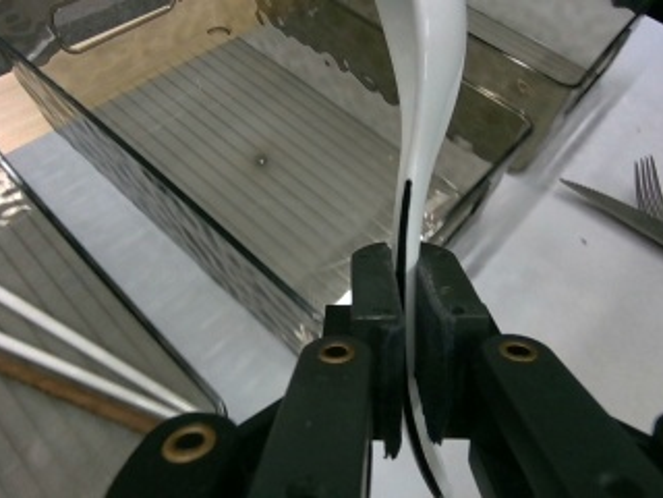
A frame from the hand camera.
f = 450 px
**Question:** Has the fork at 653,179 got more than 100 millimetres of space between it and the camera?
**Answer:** yes

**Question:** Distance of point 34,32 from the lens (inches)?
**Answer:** 10.7 inches

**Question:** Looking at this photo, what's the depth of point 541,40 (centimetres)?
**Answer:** 37.2 centimetres

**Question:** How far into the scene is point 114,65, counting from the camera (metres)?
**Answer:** 0.318 metres

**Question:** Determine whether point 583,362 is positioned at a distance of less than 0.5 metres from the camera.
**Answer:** yes

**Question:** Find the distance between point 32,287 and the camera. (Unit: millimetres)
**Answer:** 244 millimetres

